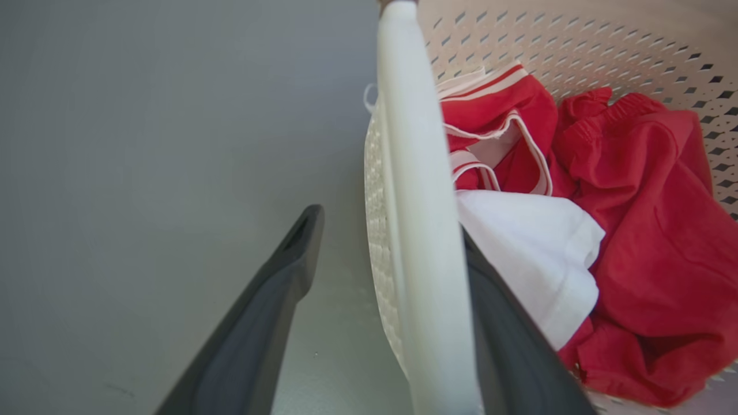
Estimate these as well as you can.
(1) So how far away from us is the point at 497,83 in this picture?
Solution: About 6.1 inches.
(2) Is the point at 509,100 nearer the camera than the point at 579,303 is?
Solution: No.
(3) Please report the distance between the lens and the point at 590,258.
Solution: About 5.6 inches.
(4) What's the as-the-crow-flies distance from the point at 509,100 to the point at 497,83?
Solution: About 0.5 inches.
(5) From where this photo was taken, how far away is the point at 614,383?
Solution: About 5.2 inches.
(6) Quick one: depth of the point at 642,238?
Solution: About 5.6 inches.
